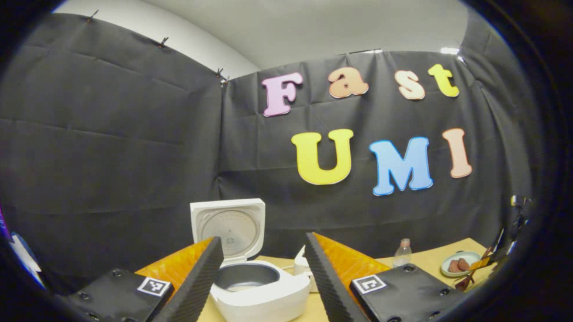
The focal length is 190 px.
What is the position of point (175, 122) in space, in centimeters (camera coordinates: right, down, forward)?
(-69.0, -27.7, 100.2)

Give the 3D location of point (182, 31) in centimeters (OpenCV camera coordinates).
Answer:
(-120.9, -183.7, 150.9)

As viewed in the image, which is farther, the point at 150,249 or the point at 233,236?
the point at 150,249

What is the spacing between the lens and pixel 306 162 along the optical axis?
3.483ft

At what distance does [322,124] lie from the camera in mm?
1083

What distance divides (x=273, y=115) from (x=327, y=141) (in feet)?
1.358

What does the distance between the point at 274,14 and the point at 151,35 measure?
160.5 cm

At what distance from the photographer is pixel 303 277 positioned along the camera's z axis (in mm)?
397

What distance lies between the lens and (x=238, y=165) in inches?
47.48

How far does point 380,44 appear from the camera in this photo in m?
2.232

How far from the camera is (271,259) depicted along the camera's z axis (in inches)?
35.43

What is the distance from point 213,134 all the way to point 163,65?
70.2 cm

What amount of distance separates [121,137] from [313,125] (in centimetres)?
107.7

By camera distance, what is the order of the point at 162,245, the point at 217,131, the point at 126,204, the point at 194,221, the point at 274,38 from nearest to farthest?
the point at 194,221 < the point at 126,204 < the point at 162,245 < the point at 217,131 < the point at 274,38

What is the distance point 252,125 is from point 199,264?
4.001ft

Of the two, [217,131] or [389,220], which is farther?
[217,131]

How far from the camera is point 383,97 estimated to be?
3.205ft

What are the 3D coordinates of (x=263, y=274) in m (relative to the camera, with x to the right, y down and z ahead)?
(-0.062, 0.454, 0.538)

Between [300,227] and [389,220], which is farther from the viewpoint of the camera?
[300,227]

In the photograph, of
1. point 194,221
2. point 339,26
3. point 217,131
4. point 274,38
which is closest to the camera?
point 194,221

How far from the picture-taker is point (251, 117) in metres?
1.261

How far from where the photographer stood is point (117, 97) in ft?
2.006

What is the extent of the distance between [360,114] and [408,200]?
2.011ft
